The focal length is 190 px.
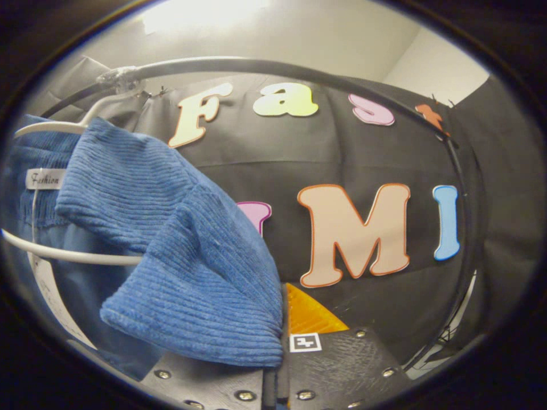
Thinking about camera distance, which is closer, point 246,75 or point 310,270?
point 310,270

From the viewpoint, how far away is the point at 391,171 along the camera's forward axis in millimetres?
476

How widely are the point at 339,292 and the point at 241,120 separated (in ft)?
2.237

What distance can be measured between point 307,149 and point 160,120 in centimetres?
63.3

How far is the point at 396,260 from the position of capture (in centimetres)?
42.3

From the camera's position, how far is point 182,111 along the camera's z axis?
588 millimetres

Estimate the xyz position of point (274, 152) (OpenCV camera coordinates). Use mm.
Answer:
(2, -174, 509)

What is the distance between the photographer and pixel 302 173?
0.484 meters

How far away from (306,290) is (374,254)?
0.219 m

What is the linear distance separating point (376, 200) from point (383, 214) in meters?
0.050

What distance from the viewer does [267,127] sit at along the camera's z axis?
54.2cm

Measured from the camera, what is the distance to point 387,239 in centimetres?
43.2

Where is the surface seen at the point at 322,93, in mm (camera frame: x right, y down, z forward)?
(200, -520, 594)

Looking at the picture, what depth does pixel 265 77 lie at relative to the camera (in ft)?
2.105

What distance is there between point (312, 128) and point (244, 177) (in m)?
0.287

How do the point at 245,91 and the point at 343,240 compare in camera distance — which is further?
the point at 245,91

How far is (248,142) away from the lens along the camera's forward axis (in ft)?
1.730

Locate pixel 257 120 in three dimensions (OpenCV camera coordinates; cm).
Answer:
(-5.5, -32.6, 55.4)

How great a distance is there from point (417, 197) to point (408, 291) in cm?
34.9

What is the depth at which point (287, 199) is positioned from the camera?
471mm
